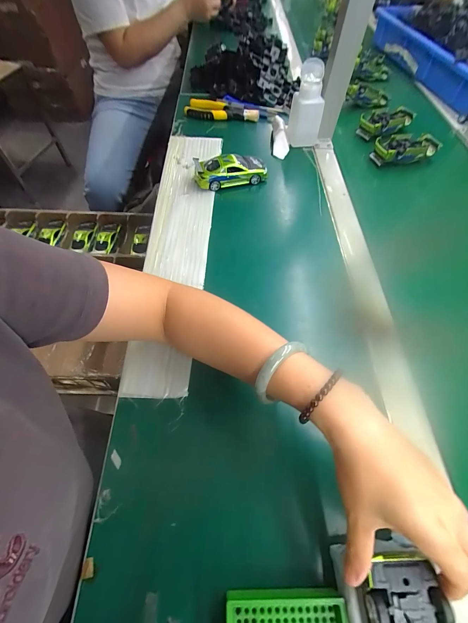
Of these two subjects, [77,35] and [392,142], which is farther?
[77,35]

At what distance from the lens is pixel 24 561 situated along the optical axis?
0.549ft

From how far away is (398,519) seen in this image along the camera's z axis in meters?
0.184

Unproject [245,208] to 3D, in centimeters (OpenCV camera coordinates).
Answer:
(2.1, -18.6, 50.1)

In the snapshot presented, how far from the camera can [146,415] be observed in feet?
0.999

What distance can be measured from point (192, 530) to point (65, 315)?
22.0cm

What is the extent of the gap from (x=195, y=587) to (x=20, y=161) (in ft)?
7.907

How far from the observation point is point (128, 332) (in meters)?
0.270

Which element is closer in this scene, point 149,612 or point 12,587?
point 12,587

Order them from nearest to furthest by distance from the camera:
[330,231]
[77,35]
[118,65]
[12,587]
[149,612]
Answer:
[12,587] < [149,612] < [330,231] < [118,65] < [77,35]

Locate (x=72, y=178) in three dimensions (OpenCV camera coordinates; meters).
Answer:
(-1.032, -0.847, 1.775)

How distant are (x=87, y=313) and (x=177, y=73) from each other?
1.246 m

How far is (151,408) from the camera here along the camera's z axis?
0.308 m

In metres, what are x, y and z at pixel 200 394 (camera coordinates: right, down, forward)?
(-0.039, 0.095, 0.318)

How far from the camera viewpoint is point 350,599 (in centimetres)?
21.0

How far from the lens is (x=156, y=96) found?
993mm

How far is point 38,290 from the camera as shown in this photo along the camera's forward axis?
206mm

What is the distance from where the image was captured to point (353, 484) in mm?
197

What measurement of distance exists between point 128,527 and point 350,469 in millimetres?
206

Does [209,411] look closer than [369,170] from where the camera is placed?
Yes

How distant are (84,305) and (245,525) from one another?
0.241 m

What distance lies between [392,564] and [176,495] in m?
0.183

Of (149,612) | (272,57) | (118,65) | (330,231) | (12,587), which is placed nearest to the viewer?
(12,587)
